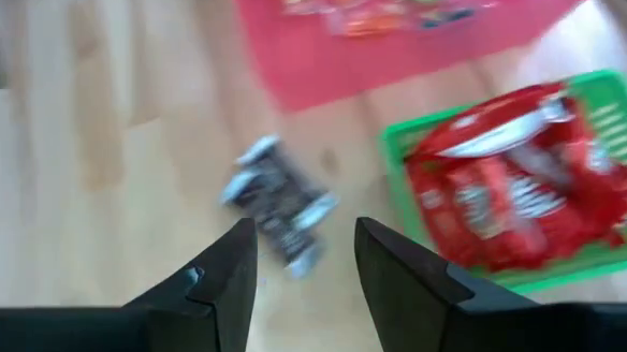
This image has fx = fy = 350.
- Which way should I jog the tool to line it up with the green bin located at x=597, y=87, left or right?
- right
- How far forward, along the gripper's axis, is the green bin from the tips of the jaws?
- 12.5 cm
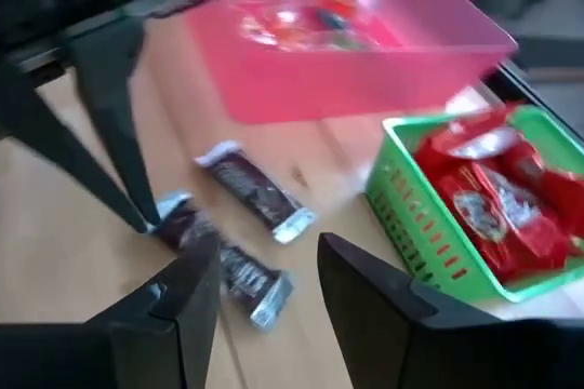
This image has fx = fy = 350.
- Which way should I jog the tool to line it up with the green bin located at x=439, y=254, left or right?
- right
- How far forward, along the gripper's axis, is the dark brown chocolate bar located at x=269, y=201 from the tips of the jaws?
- 10.2 cm
